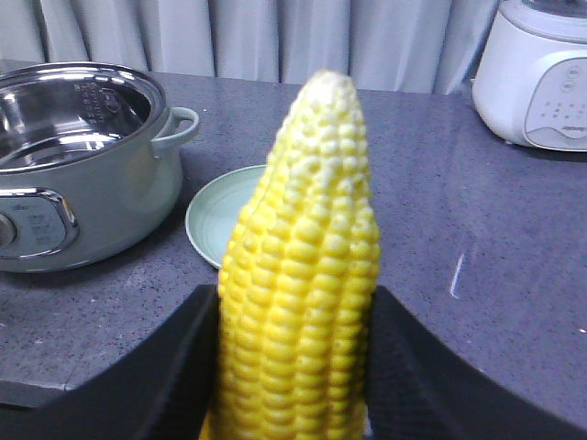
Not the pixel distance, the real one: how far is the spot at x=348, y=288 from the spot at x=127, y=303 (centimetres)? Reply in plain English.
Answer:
About 38.5 cm.
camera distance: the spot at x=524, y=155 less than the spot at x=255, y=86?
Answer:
yes
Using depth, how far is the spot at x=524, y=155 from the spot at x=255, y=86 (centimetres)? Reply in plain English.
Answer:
roughly 47.1 cm
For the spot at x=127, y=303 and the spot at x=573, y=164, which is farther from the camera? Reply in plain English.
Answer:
My answer is the spot at x=573, y=164.
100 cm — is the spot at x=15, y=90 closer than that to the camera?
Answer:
yes
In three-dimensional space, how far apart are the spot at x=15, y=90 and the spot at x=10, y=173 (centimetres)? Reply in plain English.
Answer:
Roughly 21.3 cm.
